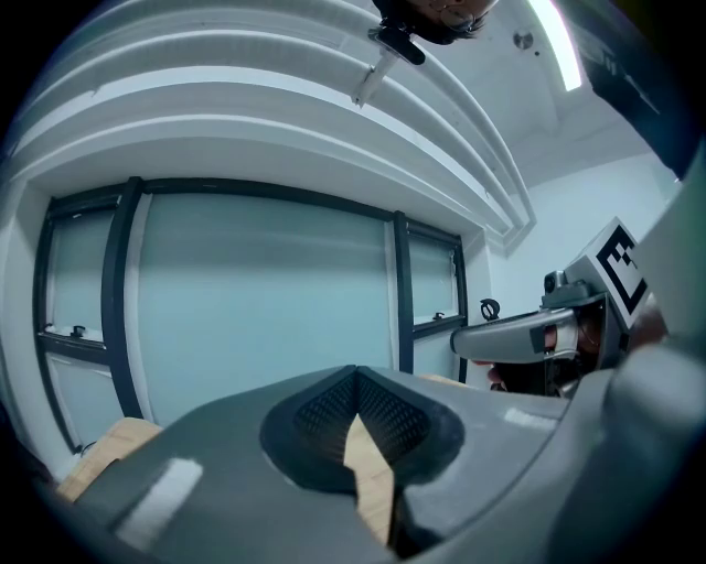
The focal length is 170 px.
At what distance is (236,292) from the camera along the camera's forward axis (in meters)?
0.698

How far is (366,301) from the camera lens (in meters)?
1.042

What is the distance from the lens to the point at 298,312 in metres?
0.834

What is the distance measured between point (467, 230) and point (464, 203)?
0.295 meters

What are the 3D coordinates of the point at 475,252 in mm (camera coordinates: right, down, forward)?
(1198, -297, 1415)

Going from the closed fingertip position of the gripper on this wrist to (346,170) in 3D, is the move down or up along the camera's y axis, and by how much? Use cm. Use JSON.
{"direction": "up", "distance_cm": 59.6}

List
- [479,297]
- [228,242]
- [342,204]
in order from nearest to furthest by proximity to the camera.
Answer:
[228,242] → [342,204] → [479,297]

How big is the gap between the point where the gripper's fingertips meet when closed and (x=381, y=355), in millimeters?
1052

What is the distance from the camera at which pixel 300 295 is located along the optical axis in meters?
0.848

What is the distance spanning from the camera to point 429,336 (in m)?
1.279

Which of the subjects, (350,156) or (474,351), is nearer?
(474,351)

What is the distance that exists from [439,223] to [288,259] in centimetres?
124.1

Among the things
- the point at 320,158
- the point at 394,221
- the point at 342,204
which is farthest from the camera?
the point at 394,221

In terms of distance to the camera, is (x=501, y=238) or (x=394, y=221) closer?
(x=394, y=221)

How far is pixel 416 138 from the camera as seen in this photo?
0.765 m

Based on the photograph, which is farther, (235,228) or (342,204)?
(342,204)

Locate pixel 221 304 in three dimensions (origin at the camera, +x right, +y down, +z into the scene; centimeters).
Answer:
(-62.9, 10.3, 65.6)

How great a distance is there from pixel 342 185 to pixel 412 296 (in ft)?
2.735

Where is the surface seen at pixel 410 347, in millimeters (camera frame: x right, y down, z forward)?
(383, 445, 1059)

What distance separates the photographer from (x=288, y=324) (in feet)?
2.629

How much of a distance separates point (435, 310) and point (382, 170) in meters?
1.157

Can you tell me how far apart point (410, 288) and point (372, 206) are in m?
0.621

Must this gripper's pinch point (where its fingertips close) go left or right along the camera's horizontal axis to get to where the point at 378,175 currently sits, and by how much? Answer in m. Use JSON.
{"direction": "right", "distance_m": 0.114}

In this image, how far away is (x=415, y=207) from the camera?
1064mm

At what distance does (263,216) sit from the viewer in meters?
0.787

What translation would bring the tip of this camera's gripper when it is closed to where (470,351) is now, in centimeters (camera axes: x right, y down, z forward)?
(9.0, 0.6, 0.9)

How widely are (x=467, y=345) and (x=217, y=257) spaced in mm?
950
